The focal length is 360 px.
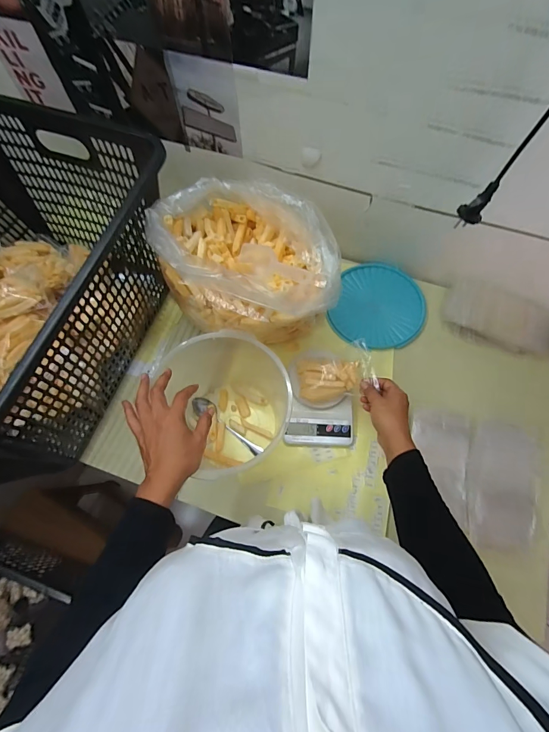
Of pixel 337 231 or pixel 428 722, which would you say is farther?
pixel 337 231

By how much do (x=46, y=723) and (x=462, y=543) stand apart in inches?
17.46

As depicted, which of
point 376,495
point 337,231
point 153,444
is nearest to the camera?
point 153,444

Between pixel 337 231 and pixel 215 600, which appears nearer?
pixel 215 600

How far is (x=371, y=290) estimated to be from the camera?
79.4cm

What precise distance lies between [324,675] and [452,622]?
0.10m

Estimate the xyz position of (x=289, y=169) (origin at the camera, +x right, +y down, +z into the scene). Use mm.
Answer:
(28, -363, 667)

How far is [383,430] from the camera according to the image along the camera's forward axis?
0.55 metres

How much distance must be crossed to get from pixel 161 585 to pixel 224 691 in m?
0.10

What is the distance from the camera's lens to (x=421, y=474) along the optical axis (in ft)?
1.67

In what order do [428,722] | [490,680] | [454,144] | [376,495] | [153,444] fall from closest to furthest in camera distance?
[428,722] → [490,680] → [153,444] → [454,144] → [376,495]

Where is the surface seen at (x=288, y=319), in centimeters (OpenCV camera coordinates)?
(2.0, -6.6, 51.7)

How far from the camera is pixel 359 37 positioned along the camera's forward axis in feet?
1.52

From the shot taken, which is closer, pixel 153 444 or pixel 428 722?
pixel 428 722

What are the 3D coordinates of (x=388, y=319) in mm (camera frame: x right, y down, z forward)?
(241, -98, 764)

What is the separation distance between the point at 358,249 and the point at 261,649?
736 mm

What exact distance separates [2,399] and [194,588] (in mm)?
306

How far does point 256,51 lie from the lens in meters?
0.51

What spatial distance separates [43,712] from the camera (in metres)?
0.21

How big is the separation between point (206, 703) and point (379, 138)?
68.3cm

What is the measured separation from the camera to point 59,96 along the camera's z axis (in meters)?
0.70

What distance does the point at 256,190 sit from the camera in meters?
0.54

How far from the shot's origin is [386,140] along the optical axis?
0.56 m
